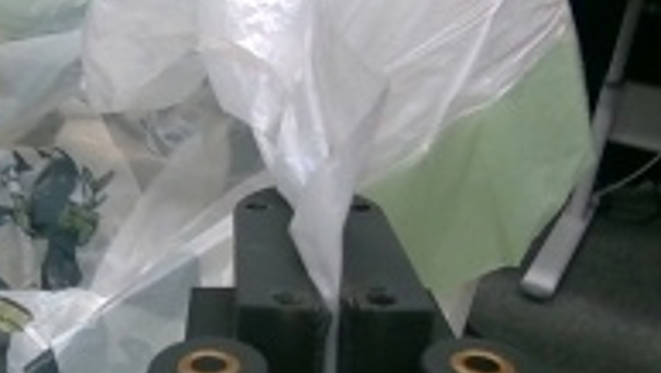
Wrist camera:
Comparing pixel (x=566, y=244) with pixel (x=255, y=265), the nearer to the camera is pixel (x=255, y=265).
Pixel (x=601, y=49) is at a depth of one hundred eighty-four centimetres.
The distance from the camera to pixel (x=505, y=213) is seventeen centimetres.
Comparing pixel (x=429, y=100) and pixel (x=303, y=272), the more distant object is pixel (x=429, y=100).
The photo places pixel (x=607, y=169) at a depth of one hundred ninety-nine centimetres.
